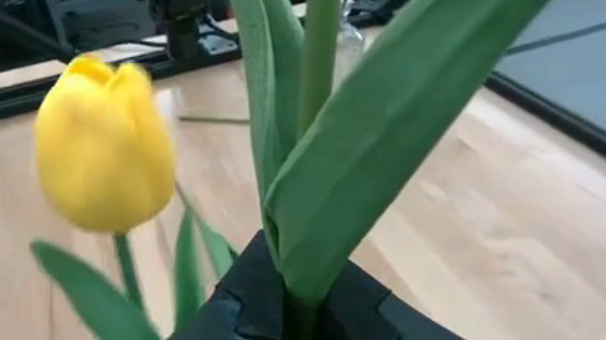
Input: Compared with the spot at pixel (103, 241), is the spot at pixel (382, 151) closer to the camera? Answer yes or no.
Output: yes
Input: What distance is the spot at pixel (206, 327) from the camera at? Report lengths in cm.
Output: 6 cm
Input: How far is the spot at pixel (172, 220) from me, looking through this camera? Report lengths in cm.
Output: 51 cm
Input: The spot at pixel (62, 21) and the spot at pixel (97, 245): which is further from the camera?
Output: the spot at pixel (62, 21)
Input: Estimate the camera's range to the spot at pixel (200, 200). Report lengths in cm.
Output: 53 cm
